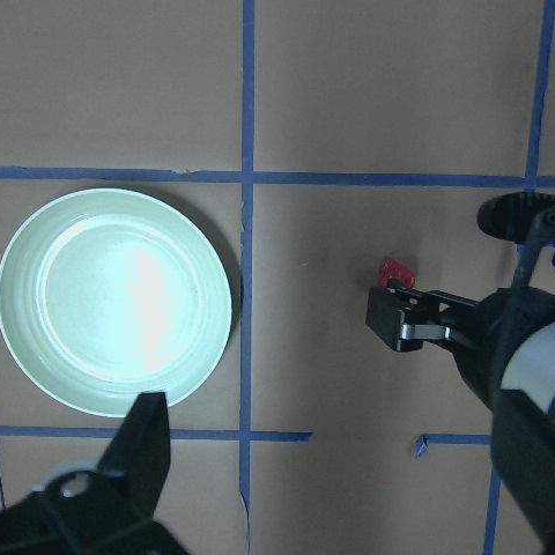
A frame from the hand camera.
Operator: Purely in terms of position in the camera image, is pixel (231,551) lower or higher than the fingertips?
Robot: Lower.
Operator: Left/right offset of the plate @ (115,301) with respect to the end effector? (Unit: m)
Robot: 0.172 m to the left.
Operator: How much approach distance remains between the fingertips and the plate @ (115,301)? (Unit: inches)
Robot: ~12.0 in.
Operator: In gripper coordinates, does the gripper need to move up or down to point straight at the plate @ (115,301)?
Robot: Down.
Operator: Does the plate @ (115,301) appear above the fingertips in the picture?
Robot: Yes.
